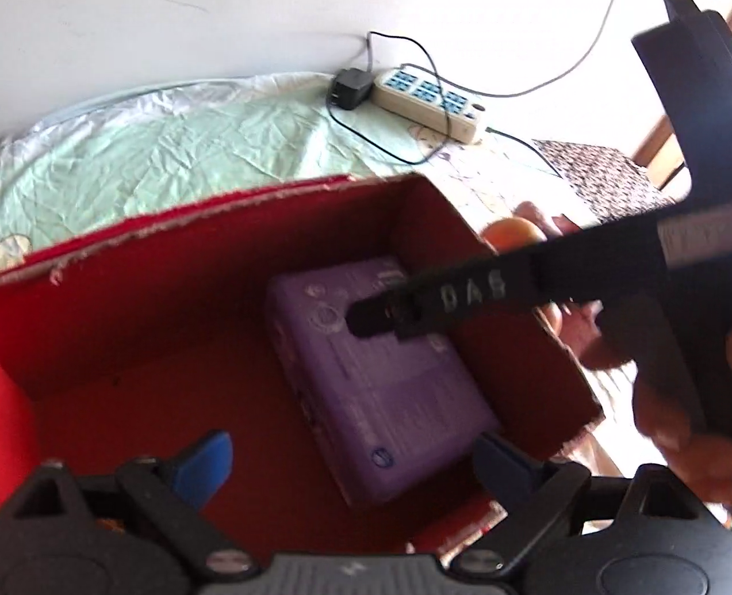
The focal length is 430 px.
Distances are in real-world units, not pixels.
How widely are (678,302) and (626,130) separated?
1.32 m

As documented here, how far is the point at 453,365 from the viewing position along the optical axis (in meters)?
0.26

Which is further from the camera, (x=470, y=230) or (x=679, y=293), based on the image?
(x=470, y=230)

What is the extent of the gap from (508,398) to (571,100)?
920mm

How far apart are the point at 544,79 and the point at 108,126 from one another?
2.659 ft

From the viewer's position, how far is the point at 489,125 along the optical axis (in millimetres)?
608

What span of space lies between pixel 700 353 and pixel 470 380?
159 mm

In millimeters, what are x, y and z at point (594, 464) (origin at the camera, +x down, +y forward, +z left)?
(141, 316, -201)

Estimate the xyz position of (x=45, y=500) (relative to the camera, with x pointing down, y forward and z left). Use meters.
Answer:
(0.043, 0.067, 0.072)

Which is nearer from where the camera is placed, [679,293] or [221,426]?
[679,293]

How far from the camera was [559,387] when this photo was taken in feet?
0.69

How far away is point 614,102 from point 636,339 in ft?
3.78

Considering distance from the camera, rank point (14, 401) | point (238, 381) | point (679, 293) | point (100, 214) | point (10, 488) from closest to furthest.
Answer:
point (679, 293), point (10, 488), point (14, 401), point (238, 381), point (100, 214)

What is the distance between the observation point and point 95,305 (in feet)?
0.65

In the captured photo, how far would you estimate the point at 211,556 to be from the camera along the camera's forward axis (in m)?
0.06

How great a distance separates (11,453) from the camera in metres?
0.16

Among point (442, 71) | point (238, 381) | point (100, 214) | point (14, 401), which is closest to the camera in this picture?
point (14, 401)

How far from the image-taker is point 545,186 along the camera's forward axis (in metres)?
0.56

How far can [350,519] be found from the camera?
24.3 centimetres

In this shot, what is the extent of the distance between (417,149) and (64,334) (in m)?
0.45

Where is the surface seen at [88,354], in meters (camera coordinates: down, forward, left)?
(0.032, 0.226, 0.174)

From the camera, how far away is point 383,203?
0.882ft
